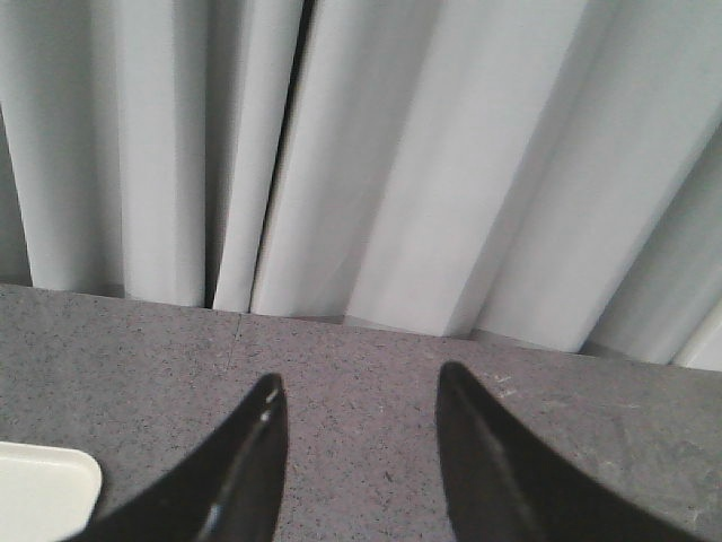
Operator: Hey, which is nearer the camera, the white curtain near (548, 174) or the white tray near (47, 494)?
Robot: The white tray.
